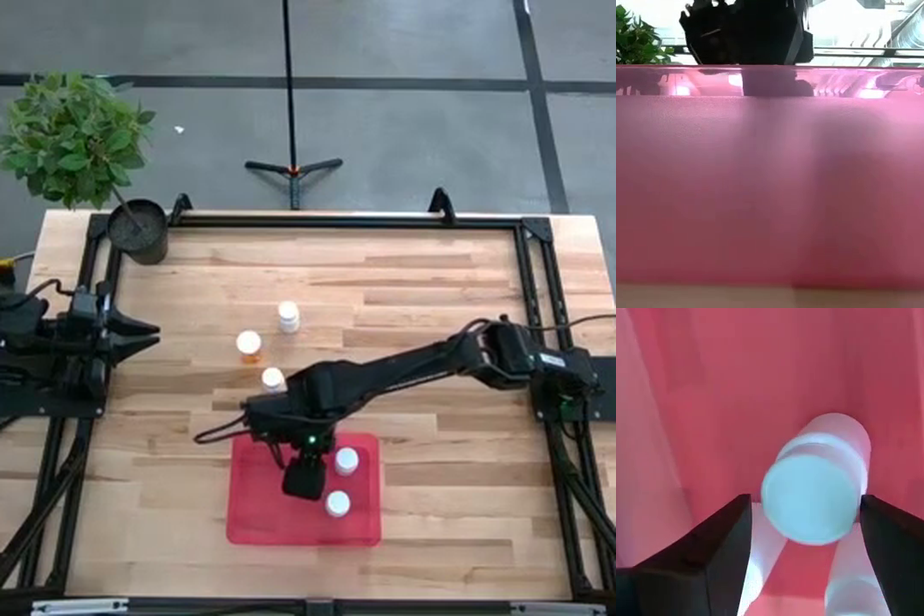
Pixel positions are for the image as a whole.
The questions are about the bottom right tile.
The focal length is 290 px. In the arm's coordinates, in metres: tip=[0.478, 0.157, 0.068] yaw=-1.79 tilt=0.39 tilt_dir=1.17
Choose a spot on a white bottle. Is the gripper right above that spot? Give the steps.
White bottle: pixel (815, 484)
Going straight down, the gripper lands at: (808, 504)
Error right in the picture ≈ 0.003 m
Error up in the picture ≈ 0.010 m
Picture right, in the arm's axes = (cos(yaw), sin(yaw)) = (cos(-1.79), sin(-1.79)) = (-0.217, -0.976)
Picture up, in the arm's axes = (-sin(yaw), cos(yaw)) = (0.976, -0.217)
Move = error right · picture right + error up · picture up = 0.003 · (-0.217, -0.976) + 0.010 · (0.976, -0.217) = (0.009, -0.005) m
Goal = tip + move = (0.478, 0.157) + (0.009, -0.005) = (0.487, 0.152) m
Length of the move = √(0.009² + (-0.005)²) = 0.010 m
Lined up (within 0.02 m)? 0.010 < 0.02, so yes
